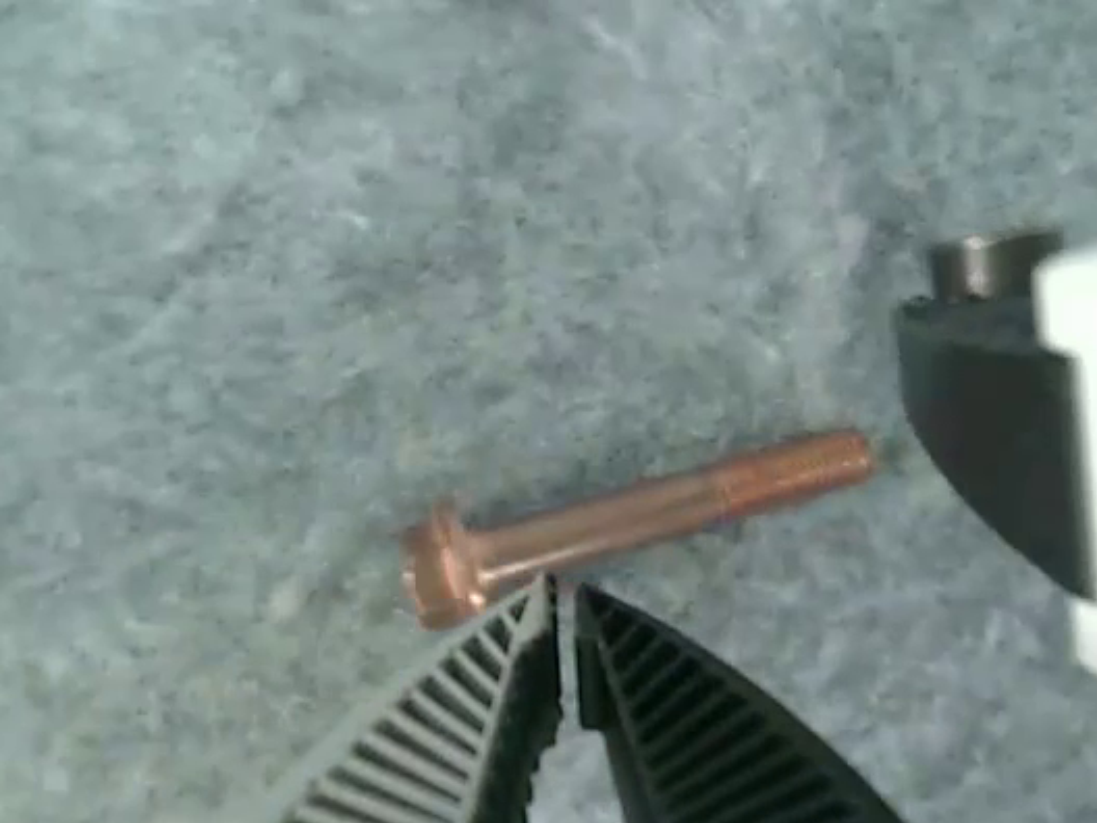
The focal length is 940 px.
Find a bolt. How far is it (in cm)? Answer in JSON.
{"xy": [626, 522], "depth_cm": 14.7}
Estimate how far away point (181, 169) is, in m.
0.14
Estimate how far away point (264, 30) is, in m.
0.14
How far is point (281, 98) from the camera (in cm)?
14.5
